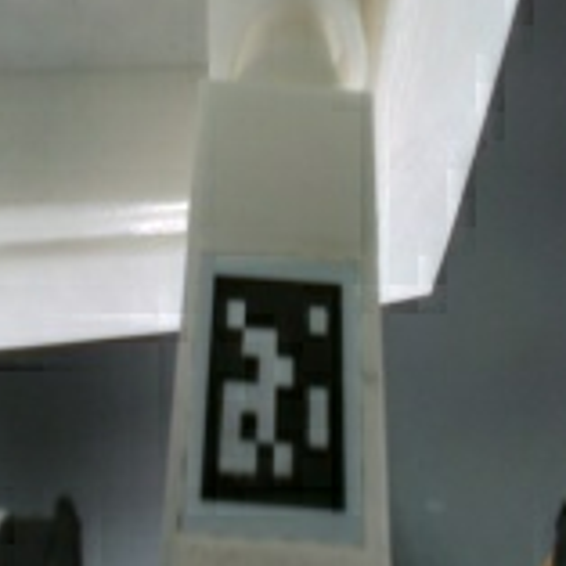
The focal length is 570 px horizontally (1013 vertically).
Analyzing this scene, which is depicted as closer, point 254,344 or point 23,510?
point 254,344

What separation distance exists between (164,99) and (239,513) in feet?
0.263

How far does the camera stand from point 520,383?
25.1 centimetres

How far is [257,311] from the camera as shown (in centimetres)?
8.8

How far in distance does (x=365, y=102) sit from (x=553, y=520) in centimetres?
28.5

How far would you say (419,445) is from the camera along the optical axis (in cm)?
26.7

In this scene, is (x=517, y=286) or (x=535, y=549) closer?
(x=517, y=286)

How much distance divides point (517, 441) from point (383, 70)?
19.4 centimetres

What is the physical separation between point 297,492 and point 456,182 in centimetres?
7.6

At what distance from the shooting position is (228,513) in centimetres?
8.0

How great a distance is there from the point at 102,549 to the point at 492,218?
19.7cm

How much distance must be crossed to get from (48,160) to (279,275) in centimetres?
7.1

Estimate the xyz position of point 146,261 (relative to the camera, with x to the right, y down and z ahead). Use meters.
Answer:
(-0.033, -0.003, 0.138)

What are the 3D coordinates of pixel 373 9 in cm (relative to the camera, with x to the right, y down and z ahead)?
(1.9, -3.2, 11.8)

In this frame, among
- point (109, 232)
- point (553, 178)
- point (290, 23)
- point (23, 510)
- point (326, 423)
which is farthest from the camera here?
point (23, 510)

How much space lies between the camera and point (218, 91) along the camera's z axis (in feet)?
0.325

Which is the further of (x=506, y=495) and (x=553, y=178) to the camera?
(x=506, y=495)

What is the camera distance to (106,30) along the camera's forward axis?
0.452 ft

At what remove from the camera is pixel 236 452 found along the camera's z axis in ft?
0.270

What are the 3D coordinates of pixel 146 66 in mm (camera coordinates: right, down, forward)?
(-35, -31, 144)

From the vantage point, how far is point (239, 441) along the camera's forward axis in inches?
3.26

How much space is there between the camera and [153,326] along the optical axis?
148mm

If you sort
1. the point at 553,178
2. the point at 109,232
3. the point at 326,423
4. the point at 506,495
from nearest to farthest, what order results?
the point at 326,423
the point at 109,232
the point at 553,178
the point at 506,495
